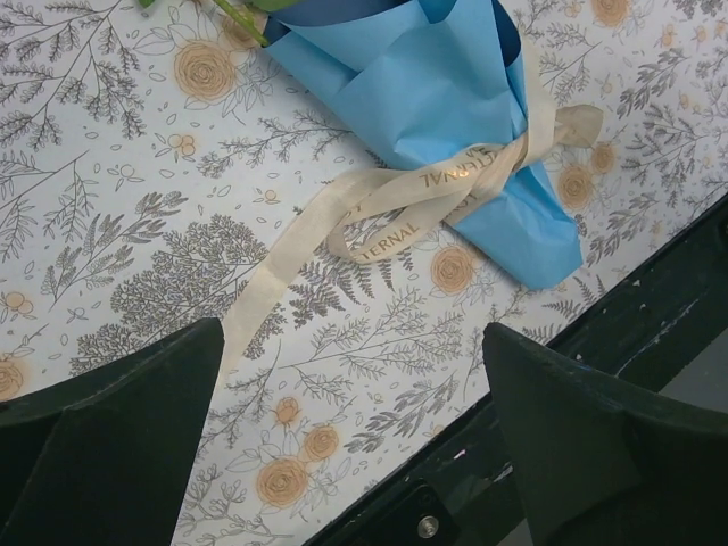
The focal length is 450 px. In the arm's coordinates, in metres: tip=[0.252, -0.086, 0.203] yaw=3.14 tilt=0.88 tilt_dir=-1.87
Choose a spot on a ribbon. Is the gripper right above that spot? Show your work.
Ribbon: at (387, 205)
Going straight down, the gripper lands at: (270, 290)
Error right in the image ≈ 0.082 m
Error up in the image ≈ 0.062 m
Image right, in the arm's axes = (cos(yaw), sin(yaw)) = (cos(3.14), sin(3.14)) = (-1.000, 0.002)
Image up, in the arm's axes = (-sin(yaw), cos(yaw)) = (-0.002, -1.000)
Move = error right · image right + error up · image up = 0.082 · (-1.000, 0.002) + 0.062 · (-0.002, -1.000) = (-0.082, -0.062) m
New position = tip + move = (0.252, -0.086) + (-0.082, -0.062) = (0.170, -0.148) m
Length of the move = √((-0.082)² + (-0.062)²) = 0.103 m
Lined up (within 0.02 m)? 0.103 ≥ 0.02, so no
